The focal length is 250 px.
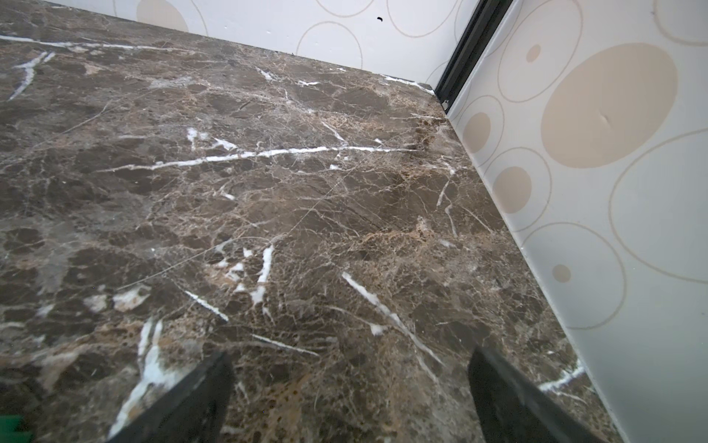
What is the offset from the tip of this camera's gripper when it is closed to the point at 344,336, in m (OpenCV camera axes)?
(-0.006, 0.018, 0.063)

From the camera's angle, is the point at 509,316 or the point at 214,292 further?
the point at 509,316

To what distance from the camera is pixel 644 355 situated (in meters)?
0.207

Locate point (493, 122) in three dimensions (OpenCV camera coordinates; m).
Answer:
(0.206, -0.135, 0.365)

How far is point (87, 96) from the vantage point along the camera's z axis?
21.1 centimetres

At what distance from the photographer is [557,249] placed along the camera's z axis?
10.80 inches

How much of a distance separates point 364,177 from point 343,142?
4.9cm

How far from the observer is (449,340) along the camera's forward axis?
174 mm

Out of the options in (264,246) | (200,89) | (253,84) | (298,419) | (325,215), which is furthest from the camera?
(253,84)

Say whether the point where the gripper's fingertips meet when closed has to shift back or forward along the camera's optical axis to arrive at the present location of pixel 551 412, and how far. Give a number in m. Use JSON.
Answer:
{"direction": "back", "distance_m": 0.032}

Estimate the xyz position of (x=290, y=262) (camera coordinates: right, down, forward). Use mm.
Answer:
(-45, 28, 176)

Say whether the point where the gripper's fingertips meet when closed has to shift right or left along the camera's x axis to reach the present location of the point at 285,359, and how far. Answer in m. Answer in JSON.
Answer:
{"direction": "left", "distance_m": 0.040}

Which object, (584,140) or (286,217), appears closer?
(286,217)

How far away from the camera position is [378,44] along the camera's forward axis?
1.258ft

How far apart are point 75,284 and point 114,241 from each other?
27 millimetres

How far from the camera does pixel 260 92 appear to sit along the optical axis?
0.275 meters

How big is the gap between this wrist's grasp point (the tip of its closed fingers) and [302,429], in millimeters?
66

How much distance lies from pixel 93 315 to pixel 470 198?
304mm

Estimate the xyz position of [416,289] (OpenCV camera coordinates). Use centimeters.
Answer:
(4.8, 4.9, 19.0)

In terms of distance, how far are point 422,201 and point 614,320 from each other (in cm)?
20.1

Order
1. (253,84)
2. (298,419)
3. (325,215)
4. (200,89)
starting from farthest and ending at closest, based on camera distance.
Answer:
(253,84) > (200,89) > (325,215) > (298,419)

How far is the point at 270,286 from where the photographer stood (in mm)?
163

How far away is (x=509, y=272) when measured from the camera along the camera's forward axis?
222 mm

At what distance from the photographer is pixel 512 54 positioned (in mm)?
341

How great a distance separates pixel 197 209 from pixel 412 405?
0.187 m

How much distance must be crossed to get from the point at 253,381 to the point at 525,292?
219mm

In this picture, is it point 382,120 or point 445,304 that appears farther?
point 382,120
